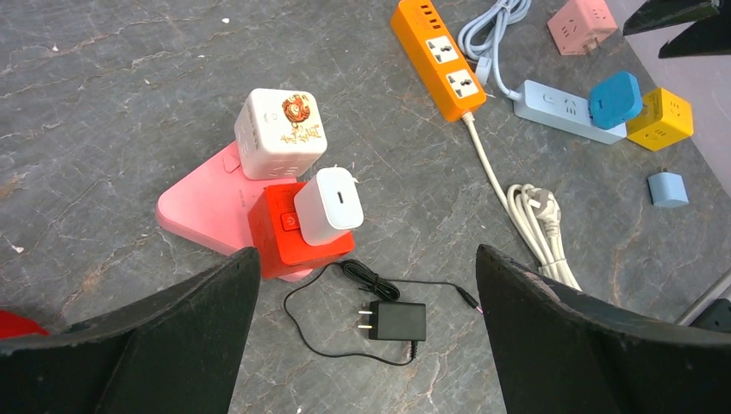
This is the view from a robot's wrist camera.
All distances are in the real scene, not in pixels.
Between point (618, 136) and point (614, 254), the distance is 16.8 centimetres.
In the depth comparison of point (618, 136) and point (315, 179), the closer one is point (315, 179).
The depth offset of point (651, 136) relative to point (134, 251) is 23.2 centimetres.
A straight line from point (328, 266) to point (134, 251) would be 16.6 centimetres long.
distance from point (190, 185) to point (651, 136) is roughly 61.5 centimetres
